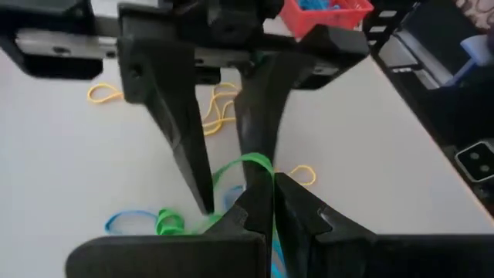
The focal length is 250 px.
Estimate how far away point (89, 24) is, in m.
0.110
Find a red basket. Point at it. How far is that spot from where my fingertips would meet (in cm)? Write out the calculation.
Where the fingertips would meet: at (272, 185), depth ≈ 11.0 cm
Red basket: at (301, 19), depth ≈ 40.9 cm
Ahead = object depth − fingertip depth = 40.9 − 11.0 = 29.9 cm
Right of the fingertips ≈ 7.5 cm
Down from the fingertips ≈ -22.0 cm
Total distance = √(ahead² + right² + down²) = √(29.9² + 7.5² + (-22.0)²) = 37.9 cm
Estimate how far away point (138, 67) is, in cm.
11.0
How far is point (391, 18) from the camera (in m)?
0.626
